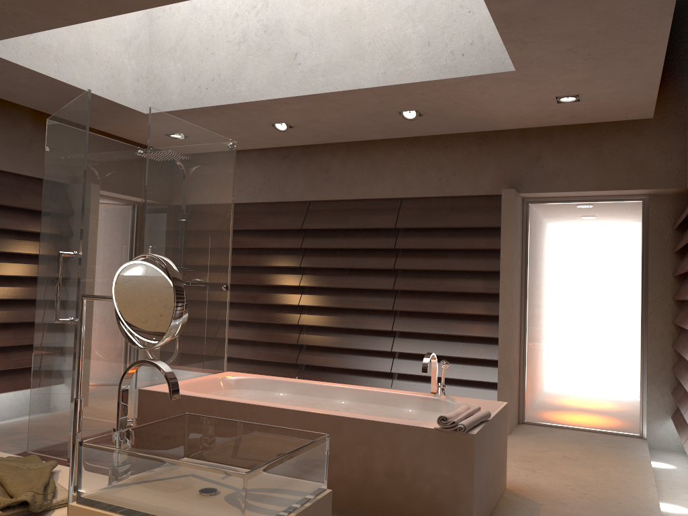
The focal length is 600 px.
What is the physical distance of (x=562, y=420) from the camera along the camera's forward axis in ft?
16.8

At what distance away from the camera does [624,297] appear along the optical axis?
499cm

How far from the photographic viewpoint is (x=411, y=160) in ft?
18.2

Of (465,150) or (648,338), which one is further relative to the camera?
(465,150)

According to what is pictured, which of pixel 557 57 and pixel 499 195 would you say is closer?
pixel 557 57

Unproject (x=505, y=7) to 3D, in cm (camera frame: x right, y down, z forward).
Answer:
(77, -119, 283)

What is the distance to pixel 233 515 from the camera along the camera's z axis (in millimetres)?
1052

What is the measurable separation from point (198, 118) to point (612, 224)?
3594mm

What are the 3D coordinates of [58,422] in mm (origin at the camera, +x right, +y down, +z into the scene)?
(-1622, 938, 3388)

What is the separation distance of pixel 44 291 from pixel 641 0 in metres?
3.71

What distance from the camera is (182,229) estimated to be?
391 centimetres

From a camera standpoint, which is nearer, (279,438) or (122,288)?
(122,288)

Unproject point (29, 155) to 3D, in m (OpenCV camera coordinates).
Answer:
(-2.68, -0.87, 5.08)

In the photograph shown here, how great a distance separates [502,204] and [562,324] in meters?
1.20

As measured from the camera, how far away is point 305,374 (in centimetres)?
583

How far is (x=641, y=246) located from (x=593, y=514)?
2.61 metres

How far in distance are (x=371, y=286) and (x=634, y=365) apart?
232cm

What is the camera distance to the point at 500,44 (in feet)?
12.1

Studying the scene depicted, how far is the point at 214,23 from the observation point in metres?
4.62

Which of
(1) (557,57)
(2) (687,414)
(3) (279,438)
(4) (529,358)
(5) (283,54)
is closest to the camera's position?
(3) (279,438)

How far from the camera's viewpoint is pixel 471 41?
12.3 feet

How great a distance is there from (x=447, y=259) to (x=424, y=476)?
277cm

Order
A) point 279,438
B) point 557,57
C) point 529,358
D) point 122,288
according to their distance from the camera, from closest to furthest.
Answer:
point 122,288, point 279,438, point 557,57, point 529,358
